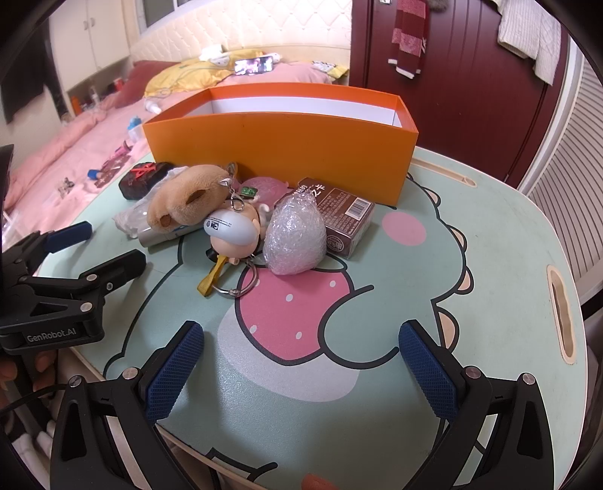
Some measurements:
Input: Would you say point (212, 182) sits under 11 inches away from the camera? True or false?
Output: True
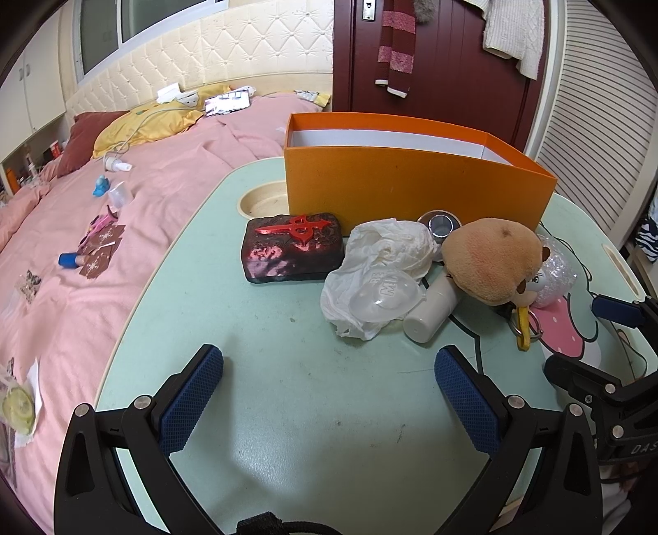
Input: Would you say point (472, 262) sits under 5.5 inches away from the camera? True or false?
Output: True
